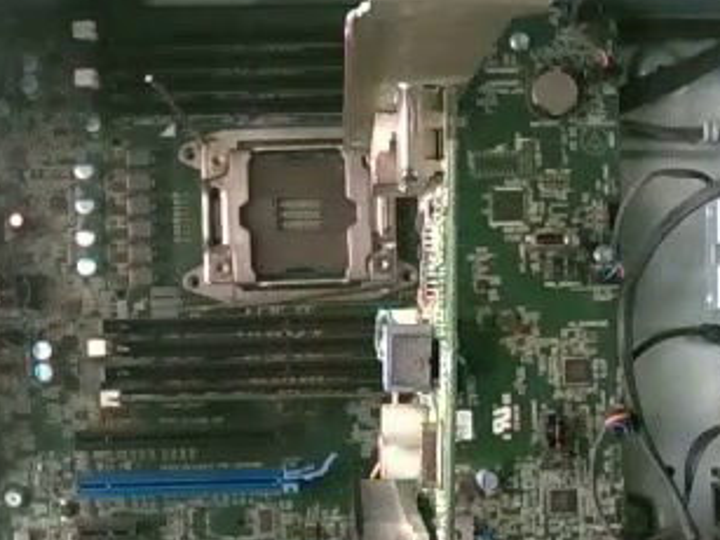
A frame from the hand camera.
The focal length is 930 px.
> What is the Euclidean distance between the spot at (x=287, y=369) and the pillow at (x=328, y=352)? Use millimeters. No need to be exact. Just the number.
Pillow not found
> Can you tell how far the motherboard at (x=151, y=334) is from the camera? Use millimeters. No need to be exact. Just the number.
401
